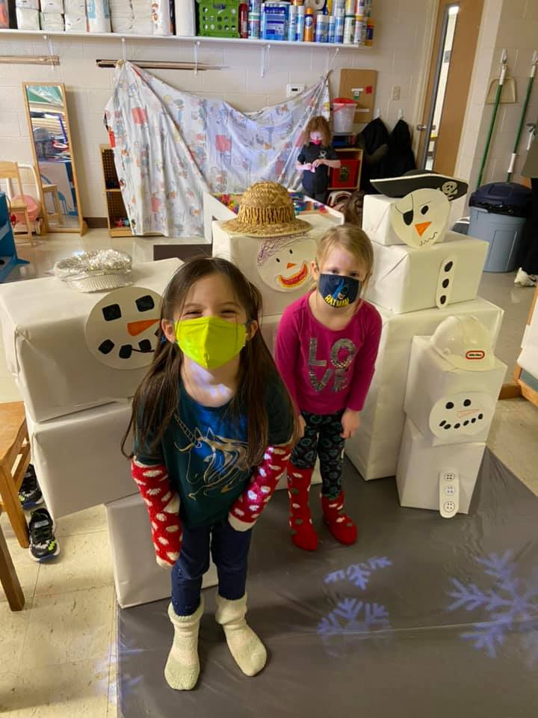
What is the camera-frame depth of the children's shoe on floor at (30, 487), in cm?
169.3
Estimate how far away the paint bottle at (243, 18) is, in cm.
438.7
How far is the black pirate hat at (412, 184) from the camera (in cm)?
161.3
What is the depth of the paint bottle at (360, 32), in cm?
449.6
